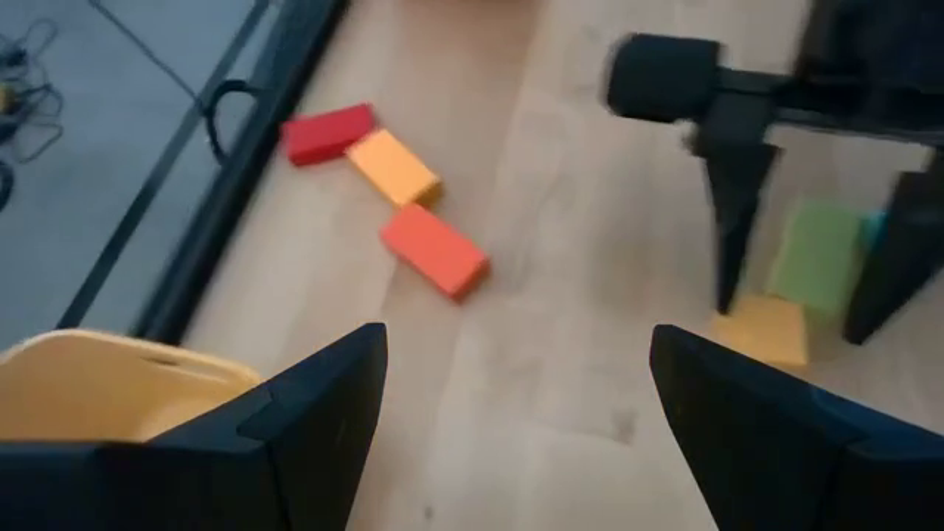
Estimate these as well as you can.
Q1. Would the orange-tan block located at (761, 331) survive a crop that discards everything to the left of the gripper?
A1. yes

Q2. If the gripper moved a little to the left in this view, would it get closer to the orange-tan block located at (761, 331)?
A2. no

